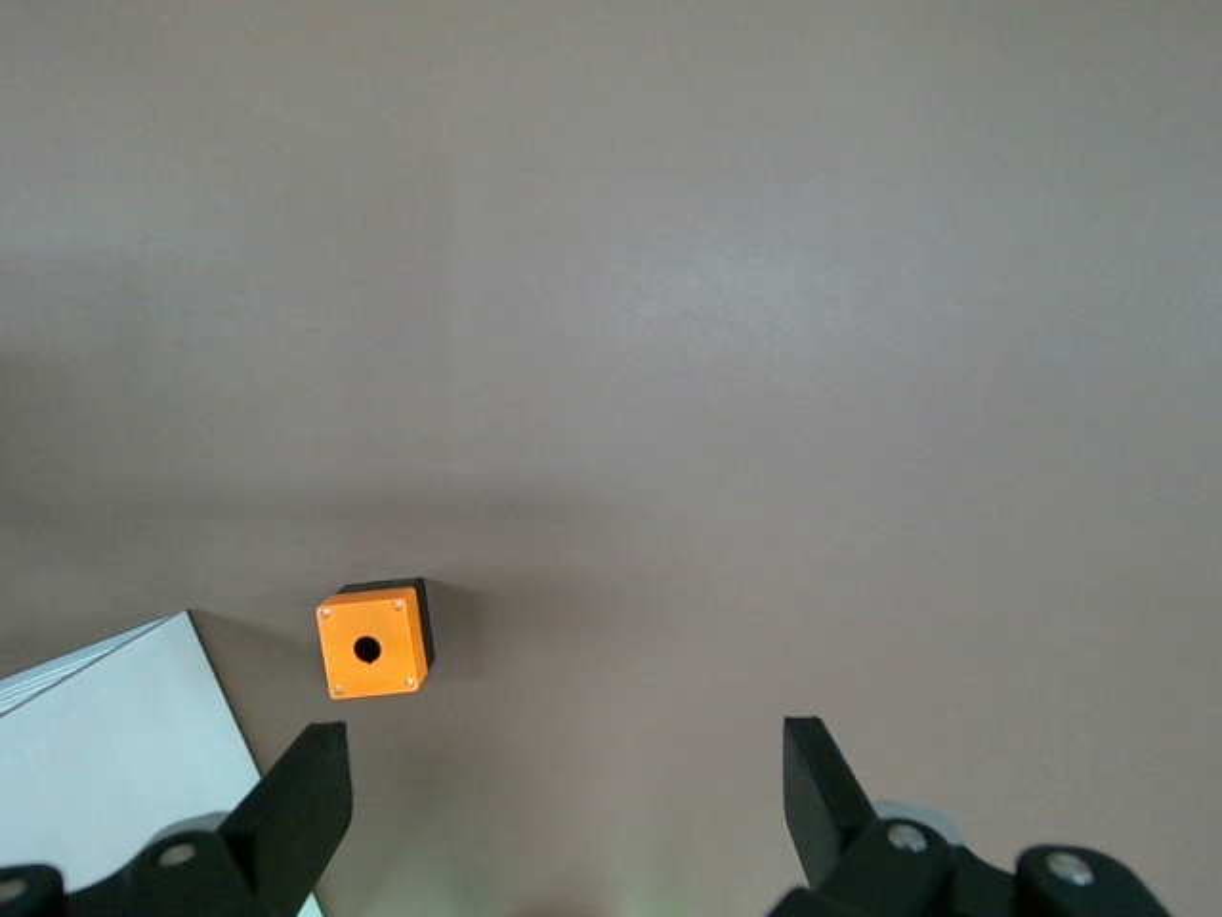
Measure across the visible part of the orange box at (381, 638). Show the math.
Physical size ~ 8.4 cm
Edges: (321, 645), (430, 633)
Size in pixels = sqrt((430 - 321)**2 + (645 - 633)**2) = 110 px
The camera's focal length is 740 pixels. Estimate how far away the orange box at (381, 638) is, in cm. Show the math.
Distance from the camera = focal length * physical size / size in pixels = 740 * 8.4 / 110 = 56.5 cm
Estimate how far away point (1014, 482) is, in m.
0.63
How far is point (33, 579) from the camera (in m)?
0.63
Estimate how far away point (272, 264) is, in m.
0.60
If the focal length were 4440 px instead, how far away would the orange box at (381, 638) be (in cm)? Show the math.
Distance from the camera = focal length * physical size / size in pixels = 4440 * 8.4 / 110 = 339.1 cm
